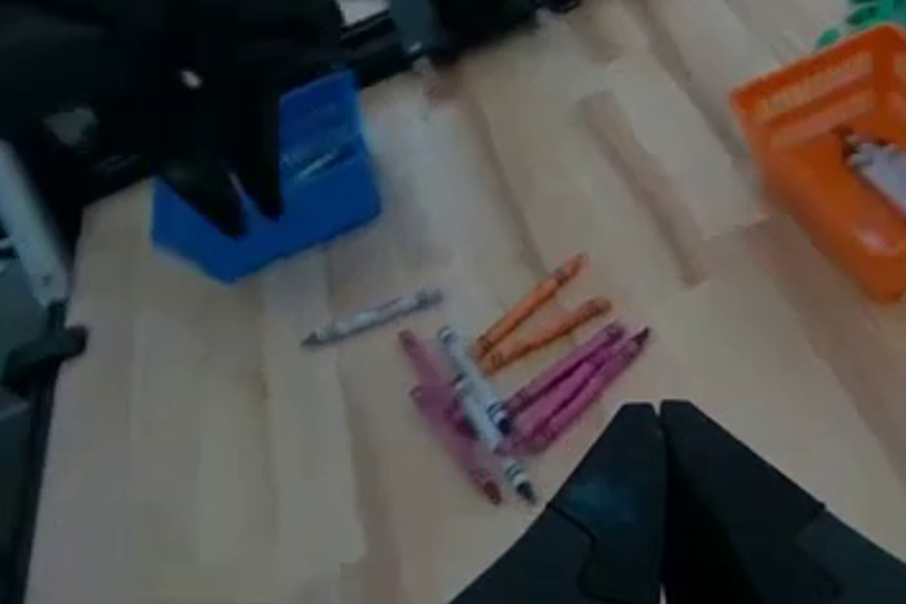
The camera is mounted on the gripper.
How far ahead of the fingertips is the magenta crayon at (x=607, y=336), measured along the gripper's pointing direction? Close to 32.6 cm.
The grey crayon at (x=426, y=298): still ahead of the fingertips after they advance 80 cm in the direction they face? No
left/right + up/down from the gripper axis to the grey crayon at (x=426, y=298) Aligning the claw with the grey crayon at (x=426, y=298) in the end effector's frame takes 10.2 cm left and 13.1 cm down.
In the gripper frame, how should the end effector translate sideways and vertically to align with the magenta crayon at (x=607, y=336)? Aligning the claw with the magenta crayon at (x=607, y=336) in the gripper's frame takes 0.8 cm right and 12.9 cm down.
